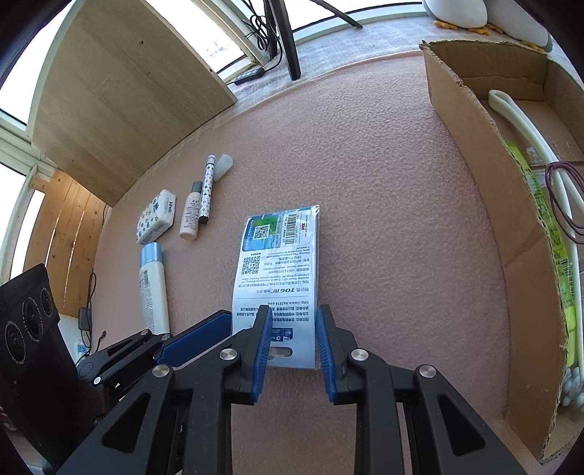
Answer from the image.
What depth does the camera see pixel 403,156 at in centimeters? 14.5
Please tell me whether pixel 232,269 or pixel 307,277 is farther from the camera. pixel 232,269
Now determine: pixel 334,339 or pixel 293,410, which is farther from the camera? pixel 293,410
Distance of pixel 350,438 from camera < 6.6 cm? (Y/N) N.
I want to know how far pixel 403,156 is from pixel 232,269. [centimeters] 17.1
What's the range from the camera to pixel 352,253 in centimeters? 14.7
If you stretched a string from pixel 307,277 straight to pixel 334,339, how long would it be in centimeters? 5.0
